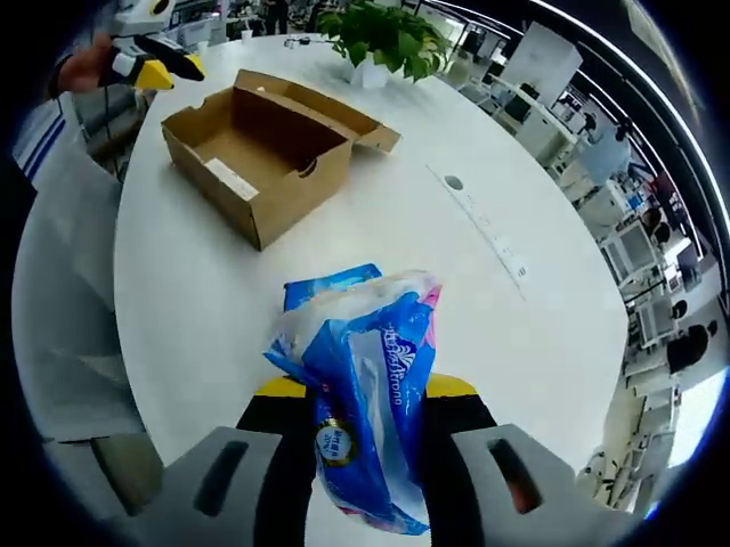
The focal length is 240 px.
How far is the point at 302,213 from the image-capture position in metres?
0.298

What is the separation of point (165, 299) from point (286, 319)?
0.238 meters

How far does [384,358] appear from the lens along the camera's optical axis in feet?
0.249

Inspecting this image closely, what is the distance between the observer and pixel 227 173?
0.762ft

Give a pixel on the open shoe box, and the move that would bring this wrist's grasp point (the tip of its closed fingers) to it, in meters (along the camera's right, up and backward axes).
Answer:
[257, 143], offset (-0.205, 0.280, -0.225)

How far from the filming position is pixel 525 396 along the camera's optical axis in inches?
10.44

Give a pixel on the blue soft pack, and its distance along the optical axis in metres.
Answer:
[363,376], 0.073 metres

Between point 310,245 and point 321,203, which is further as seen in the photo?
point 321,203

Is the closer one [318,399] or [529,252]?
[318,399]

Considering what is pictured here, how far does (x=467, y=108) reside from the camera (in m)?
0.696

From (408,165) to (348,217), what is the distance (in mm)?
182

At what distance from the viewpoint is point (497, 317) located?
1.026 feet

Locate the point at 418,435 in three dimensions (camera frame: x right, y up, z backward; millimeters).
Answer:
(18, -57, -66)

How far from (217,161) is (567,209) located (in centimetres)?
92.3

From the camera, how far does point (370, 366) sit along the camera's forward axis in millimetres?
74

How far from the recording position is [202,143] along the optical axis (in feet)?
1.077

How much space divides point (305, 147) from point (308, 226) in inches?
5.03

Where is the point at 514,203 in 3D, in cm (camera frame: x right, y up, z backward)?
(34.2, 15.3, -46.3)

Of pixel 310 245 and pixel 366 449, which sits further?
pixel 310 245
